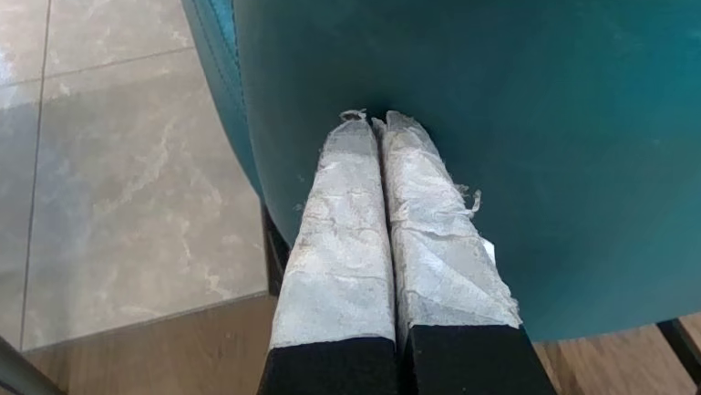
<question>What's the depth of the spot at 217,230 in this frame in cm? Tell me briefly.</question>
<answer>94.6 cm.</answer>
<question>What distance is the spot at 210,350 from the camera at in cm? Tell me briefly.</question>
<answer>About 81.9 cm from the camera.</answer>
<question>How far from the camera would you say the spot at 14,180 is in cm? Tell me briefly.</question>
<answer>That's 100.7 cm.</answer>
